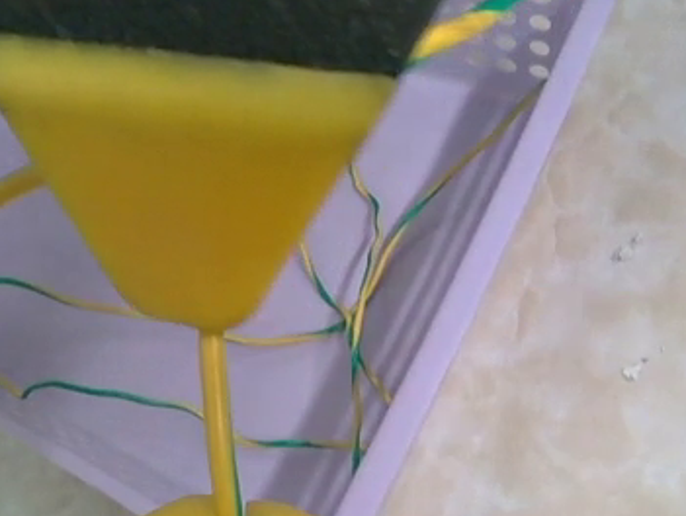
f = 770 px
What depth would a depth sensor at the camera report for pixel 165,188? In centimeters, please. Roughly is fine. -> 7
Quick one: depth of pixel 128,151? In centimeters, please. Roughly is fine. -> 6
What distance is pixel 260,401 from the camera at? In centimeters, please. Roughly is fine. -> 34
